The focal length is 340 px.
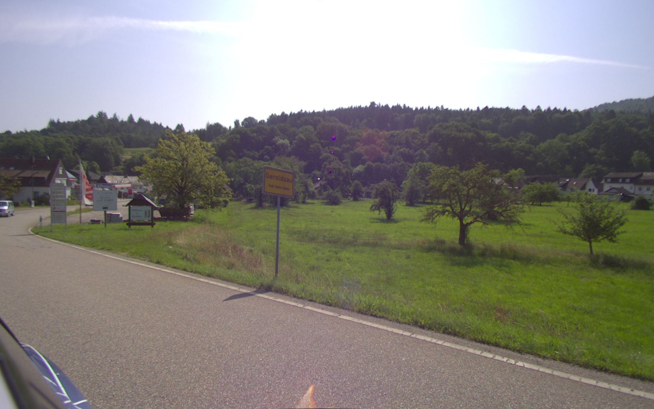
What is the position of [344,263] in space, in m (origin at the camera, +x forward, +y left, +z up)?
(20.87, -1.40, -3.60)

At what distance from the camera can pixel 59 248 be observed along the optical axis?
543 inches

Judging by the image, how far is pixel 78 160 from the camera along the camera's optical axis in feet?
91.5

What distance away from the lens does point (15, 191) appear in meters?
69.5

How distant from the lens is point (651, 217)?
54.6m

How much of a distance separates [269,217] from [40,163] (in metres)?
67.0

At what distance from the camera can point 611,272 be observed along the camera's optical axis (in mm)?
19454

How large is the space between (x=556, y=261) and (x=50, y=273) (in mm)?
25989

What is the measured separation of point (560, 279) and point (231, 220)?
38.2 metres

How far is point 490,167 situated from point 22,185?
9349cm

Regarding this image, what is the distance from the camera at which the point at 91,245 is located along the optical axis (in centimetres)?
1464

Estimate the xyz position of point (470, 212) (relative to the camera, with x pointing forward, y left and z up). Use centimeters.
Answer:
(2506, -1097, -66)

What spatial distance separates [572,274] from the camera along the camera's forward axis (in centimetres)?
1878

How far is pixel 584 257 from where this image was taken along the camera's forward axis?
22655 millimetres

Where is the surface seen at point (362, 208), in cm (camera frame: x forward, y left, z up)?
(7808, -941, -122)

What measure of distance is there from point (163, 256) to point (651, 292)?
20.9m

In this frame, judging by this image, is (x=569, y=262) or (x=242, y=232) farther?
(x=242, y=232)

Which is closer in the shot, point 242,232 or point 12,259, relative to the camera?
point 12,259

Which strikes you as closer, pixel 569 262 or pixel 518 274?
pixel 518 274

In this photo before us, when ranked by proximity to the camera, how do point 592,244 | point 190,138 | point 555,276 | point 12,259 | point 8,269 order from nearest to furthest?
point 8,269
point 12,259
point 555,276
point 592,244
point 190,138

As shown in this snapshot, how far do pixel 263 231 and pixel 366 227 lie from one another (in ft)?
39.2

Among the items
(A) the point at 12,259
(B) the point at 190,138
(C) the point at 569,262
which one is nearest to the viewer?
(A) the point at 12,259

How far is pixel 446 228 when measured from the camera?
40.4 m
